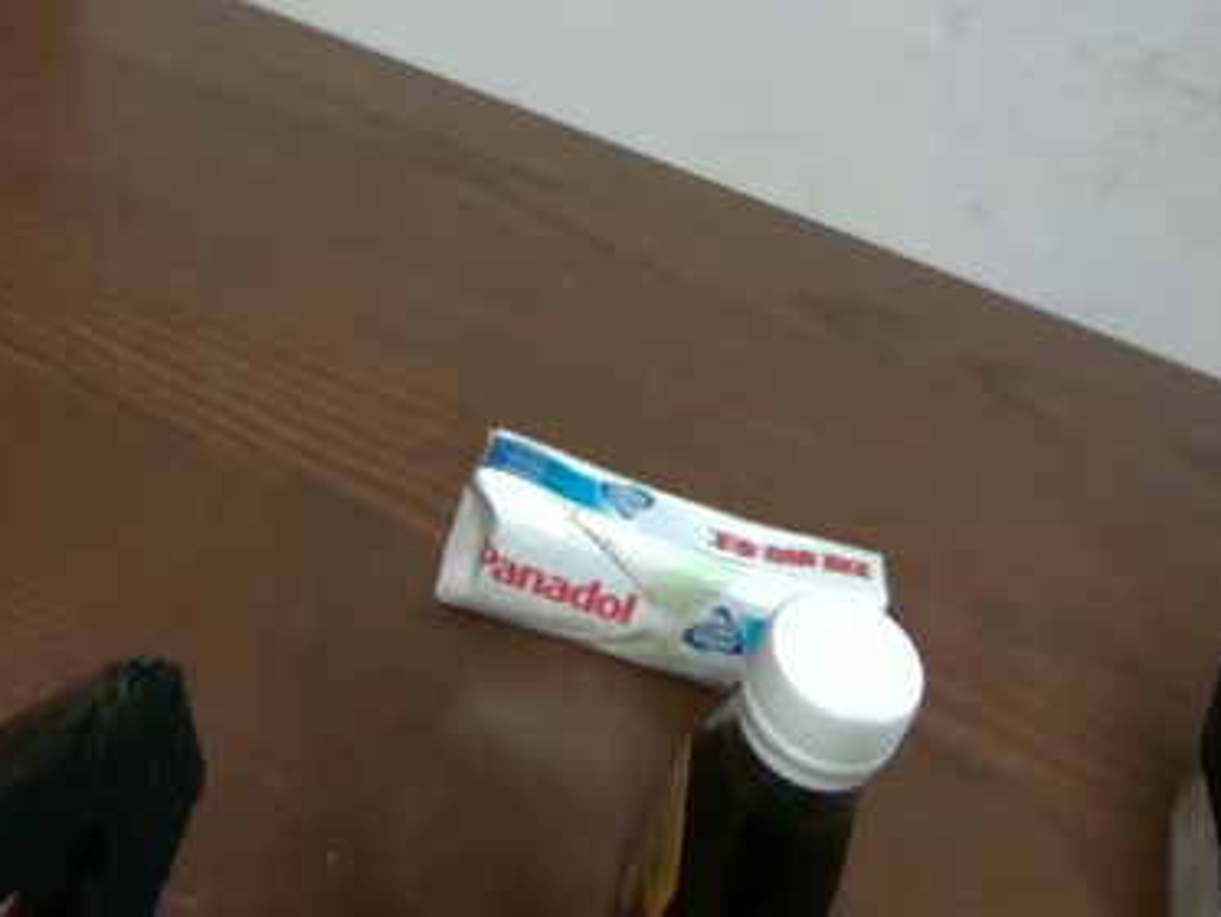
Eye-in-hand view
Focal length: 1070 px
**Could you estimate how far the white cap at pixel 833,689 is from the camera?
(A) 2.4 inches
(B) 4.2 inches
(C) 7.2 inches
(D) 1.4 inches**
C

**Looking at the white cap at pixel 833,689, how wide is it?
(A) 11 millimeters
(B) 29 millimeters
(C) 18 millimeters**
B

